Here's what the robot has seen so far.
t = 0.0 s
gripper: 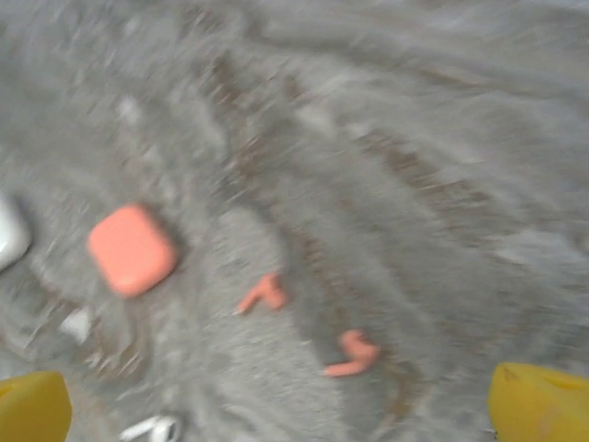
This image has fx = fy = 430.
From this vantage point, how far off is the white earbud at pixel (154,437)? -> 22.5 centimeters
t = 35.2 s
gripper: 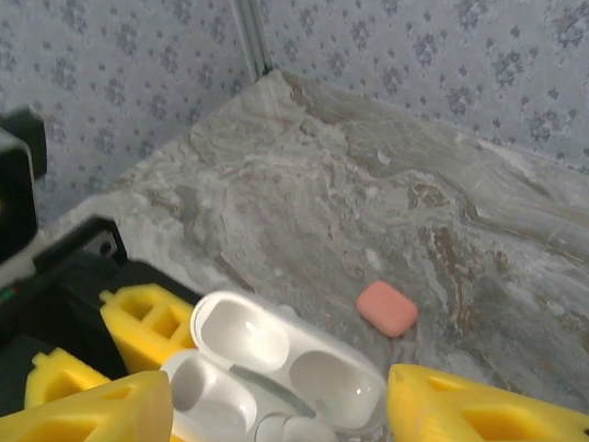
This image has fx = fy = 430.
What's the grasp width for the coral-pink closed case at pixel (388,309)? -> 6.1 centimeters
